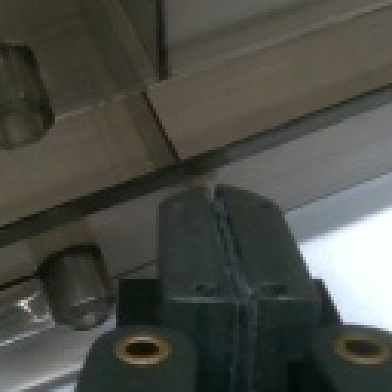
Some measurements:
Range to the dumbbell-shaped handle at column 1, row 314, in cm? It's roughly 8.9 cm from the lens.
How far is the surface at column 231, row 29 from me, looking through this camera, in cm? 9.8 cm.
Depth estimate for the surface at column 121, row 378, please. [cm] Roughly 6.4 cm from the viewpoint.
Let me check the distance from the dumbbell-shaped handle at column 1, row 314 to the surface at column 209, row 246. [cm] That's roughly 3.0 cm.
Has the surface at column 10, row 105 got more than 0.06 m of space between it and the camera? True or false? True
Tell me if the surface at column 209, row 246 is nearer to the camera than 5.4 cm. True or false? False
